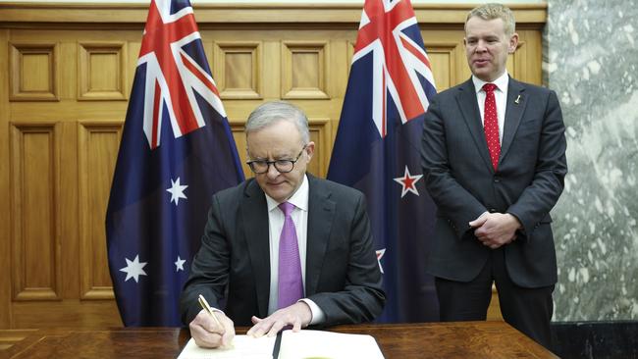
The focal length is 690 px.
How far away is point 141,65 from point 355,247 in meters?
1.62

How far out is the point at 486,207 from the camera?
2.53m

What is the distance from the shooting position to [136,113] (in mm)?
3121

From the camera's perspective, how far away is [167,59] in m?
3.13

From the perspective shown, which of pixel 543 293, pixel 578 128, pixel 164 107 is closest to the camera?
pixel 543 293

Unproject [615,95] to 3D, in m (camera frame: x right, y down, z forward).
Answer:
(1.59, -0.45, 3.70)

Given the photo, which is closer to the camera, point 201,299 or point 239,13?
point 201,299

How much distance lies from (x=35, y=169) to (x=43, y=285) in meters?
0.62

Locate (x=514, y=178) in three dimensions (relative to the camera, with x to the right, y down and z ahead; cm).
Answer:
(72, -1, 253)

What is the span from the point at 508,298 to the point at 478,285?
126 millimetres

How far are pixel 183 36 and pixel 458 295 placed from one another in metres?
1.68

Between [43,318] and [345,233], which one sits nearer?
[345,233]

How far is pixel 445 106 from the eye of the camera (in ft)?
8.74

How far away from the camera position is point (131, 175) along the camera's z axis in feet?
10.2

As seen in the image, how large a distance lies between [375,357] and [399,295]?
1.83 m

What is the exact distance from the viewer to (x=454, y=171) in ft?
8.55

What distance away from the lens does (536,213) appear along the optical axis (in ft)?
8.00

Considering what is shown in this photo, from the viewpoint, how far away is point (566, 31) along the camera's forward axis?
3701 mm

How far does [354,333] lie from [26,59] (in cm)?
279

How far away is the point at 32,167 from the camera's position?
3.64 m

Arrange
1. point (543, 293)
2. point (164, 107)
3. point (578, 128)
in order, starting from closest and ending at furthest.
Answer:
point (543, 293) → point (164, 107) → point (578, 128)

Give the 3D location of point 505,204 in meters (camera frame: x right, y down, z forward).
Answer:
(0.68, 0.09, 2.52)

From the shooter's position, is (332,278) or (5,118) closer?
(332,278)
